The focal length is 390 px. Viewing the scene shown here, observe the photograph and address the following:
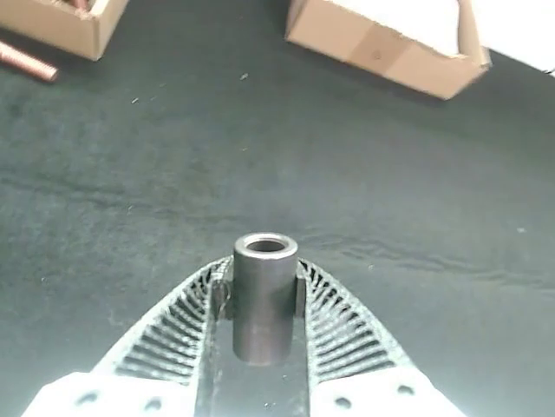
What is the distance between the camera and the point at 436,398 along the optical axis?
0.075m

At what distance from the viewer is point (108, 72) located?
28.2 cm

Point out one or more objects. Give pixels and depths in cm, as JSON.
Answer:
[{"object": "dark grey sleeve", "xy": [264, 300], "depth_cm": 11.7}, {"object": "box", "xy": [381, 39], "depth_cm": 34.6}]

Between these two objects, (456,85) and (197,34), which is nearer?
(197,34)

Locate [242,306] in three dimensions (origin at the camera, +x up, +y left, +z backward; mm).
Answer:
(-30, 14, -120)

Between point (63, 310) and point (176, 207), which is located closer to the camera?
point (63, 310)

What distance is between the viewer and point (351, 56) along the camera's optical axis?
0.366m

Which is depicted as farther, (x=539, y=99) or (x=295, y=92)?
(x=539, y=99)

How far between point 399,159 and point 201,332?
298mm

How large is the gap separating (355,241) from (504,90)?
0.308m

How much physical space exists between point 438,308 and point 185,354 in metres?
0.264

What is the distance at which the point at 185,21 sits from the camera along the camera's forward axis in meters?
0.327

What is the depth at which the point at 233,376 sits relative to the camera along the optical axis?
232 millimetres

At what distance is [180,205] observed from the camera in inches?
10.32

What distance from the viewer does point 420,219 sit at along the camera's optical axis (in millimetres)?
336

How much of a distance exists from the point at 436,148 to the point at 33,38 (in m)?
0.343

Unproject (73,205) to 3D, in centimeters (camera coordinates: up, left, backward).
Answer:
(0.2, 12.9, -23.7)

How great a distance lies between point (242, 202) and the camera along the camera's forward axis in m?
0.280
